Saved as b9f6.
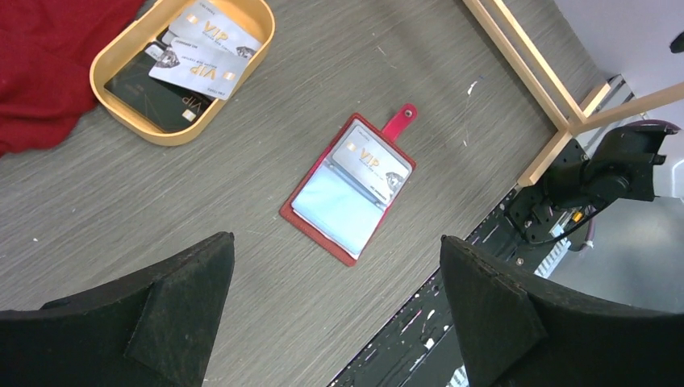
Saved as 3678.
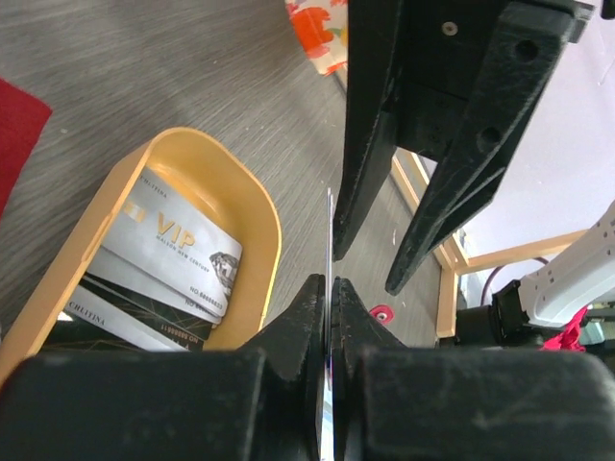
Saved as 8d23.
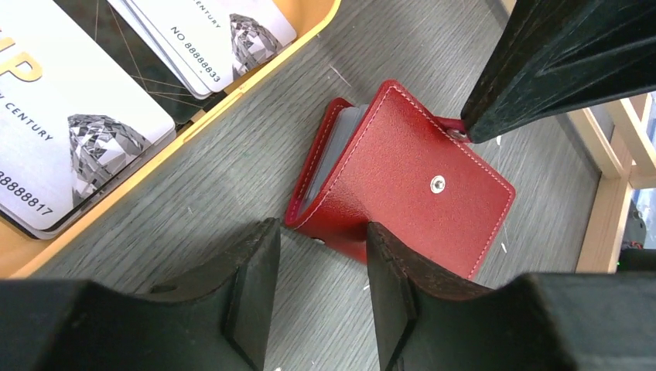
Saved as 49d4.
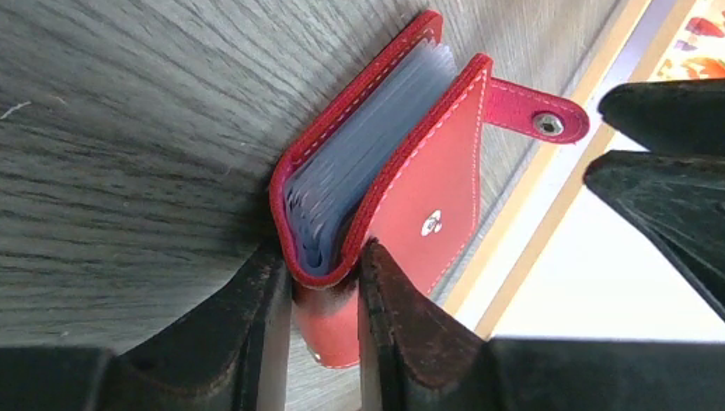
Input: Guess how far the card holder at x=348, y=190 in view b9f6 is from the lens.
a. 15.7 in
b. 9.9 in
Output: a. 15.7 in
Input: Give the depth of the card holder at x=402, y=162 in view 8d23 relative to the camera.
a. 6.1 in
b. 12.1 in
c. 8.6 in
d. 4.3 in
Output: a. 6.1 in
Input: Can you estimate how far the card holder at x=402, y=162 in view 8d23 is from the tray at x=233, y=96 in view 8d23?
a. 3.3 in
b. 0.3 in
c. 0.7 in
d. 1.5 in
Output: a. 3.3 in
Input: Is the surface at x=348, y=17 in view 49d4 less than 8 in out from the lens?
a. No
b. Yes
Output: b. Yes
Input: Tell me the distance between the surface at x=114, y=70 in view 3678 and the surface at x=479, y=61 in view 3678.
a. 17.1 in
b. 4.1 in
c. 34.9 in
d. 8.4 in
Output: d. 8.4 in
